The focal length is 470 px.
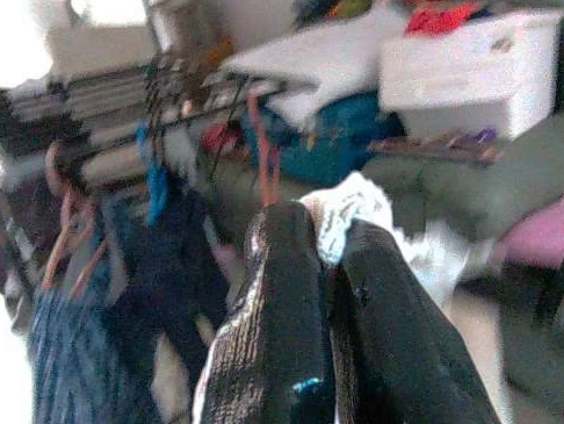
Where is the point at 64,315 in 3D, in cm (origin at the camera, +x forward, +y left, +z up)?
(62.4, 28.7, -13.6)

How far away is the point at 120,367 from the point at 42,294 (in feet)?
0.51

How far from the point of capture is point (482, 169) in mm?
1011

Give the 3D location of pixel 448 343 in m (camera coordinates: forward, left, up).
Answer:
(0.063, -0.023, -0.018)

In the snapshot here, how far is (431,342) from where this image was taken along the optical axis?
62mm

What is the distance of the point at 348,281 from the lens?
0.07 m

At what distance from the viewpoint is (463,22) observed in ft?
3.77

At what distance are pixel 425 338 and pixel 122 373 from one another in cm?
71.3

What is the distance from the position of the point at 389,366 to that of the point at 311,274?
0.02 m

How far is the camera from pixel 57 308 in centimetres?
62.3

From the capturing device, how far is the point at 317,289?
69 mm

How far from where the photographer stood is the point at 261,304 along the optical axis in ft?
0.22

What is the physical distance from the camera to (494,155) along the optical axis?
1.00 m

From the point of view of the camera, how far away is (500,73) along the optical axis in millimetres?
1086

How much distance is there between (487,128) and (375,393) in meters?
1.25

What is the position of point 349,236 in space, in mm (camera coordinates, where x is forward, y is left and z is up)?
(82, -12, -4)
